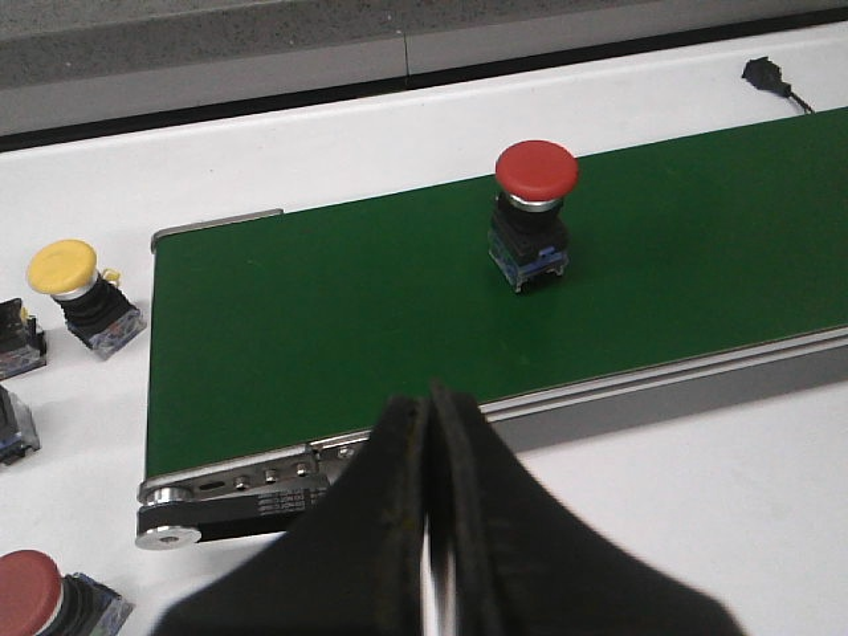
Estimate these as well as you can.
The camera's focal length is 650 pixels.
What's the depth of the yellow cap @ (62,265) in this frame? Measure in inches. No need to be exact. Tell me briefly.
The camera is separated from the yellow cap @ (62,265) by 15 inches.
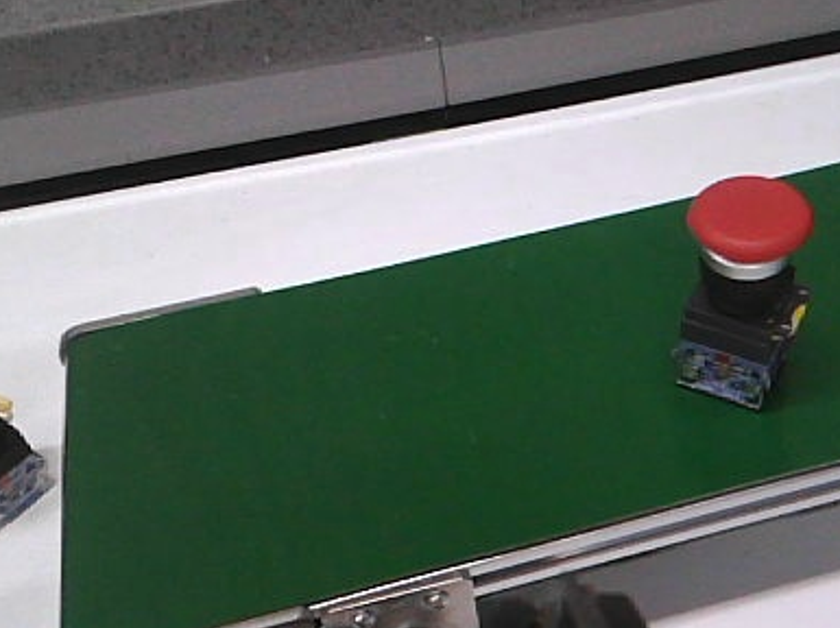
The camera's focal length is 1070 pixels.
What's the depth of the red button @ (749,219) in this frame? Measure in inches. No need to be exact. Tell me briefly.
The camera is separated from the red button @ (749,219) by 13 inches.
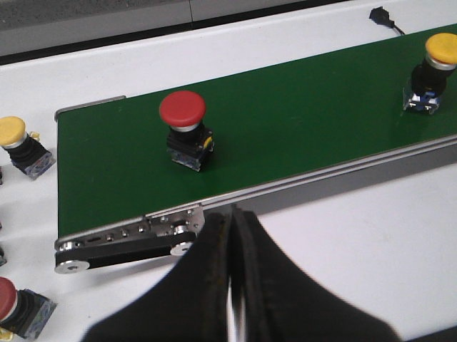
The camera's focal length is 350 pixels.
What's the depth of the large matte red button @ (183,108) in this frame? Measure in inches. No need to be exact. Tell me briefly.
The camera is separated from the large matte red button @ (183,108) by 11 inches.
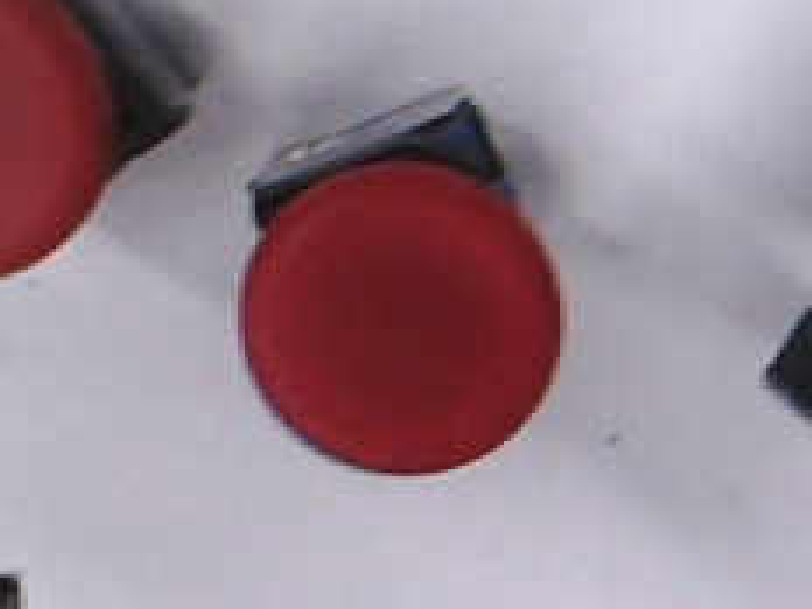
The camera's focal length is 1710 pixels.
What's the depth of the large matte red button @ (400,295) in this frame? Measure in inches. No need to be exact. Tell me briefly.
The camera is separated from the large matte red button @ (400,295) by 8 inches.
